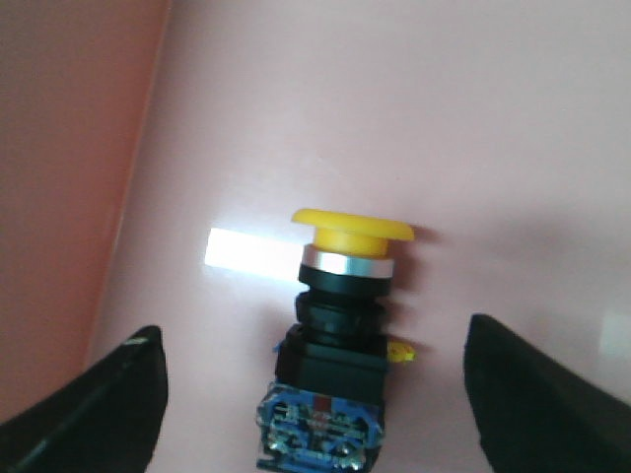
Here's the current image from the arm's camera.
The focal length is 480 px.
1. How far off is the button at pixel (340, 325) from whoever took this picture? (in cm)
14.8 cm
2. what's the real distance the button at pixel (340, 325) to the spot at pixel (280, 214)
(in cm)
5.4 cm
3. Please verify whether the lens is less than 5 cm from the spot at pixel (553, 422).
no
